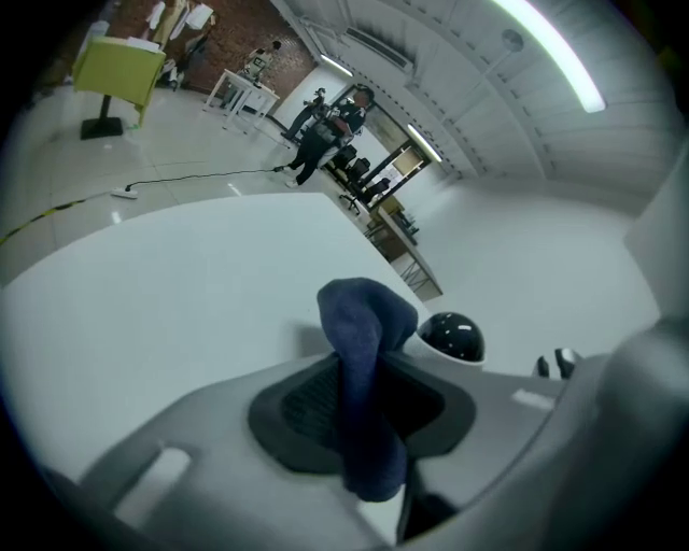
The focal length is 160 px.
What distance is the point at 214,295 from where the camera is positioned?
0.281ft

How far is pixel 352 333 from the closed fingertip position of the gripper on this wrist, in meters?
0.031

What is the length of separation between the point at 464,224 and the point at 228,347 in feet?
8.738

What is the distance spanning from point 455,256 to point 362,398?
202.0 cm

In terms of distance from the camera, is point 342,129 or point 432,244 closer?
point 342,129

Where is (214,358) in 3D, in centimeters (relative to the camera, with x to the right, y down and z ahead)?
(-7.4, 4.6, 6.6)

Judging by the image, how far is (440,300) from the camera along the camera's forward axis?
1.409 meters

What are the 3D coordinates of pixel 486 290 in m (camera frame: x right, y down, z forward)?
(1.084, 0.131, 1.101)

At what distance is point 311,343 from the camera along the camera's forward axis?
12.4 centimetres

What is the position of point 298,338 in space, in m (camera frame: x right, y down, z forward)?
(-0.042, 0.050, 0.118)

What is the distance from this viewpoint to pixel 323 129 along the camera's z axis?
1.566m

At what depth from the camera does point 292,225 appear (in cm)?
20.2

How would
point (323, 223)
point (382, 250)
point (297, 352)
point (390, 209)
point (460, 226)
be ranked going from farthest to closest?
point (390, 209), point (382, 250), point (460, 226), point (323, 223), point (297, 352)

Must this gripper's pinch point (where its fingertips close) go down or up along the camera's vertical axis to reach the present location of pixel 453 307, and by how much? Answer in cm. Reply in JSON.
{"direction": "down", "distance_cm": 23.1}

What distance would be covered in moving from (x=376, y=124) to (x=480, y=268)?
4.515 meters

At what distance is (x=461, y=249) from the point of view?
1703mm

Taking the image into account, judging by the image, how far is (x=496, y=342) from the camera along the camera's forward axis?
767mm

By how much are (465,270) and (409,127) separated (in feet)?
12.432

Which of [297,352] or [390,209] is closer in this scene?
[297,352]

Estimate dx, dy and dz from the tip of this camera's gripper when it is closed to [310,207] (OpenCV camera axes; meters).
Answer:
(-0.084, -0.176, 0.170)

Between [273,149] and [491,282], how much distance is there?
11.992ft

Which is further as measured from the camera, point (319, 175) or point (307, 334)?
point (319, 175)

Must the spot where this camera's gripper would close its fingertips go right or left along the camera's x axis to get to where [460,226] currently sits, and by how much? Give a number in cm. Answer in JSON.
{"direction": "right", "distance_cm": 155.0}

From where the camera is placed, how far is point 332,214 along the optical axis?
0.346 m

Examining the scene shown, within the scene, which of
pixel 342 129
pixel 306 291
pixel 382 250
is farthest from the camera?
pixel 382 250

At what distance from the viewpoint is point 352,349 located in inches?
3.35

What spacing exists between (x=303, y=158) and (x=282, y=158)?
0.927 metres
